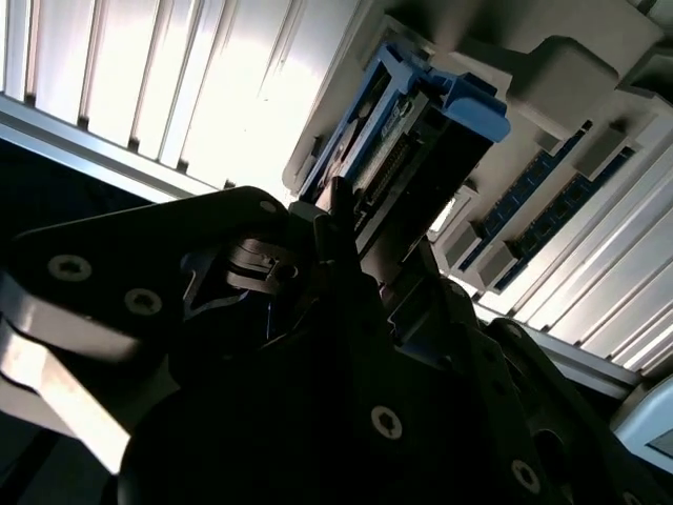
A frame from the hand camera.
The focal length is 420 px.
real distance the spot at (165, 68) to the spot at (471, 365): 29.8 centimetres.
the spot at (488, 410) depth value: 7.7 centimetres.
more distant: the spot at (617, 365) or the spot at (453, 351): The spot at (617, 365).
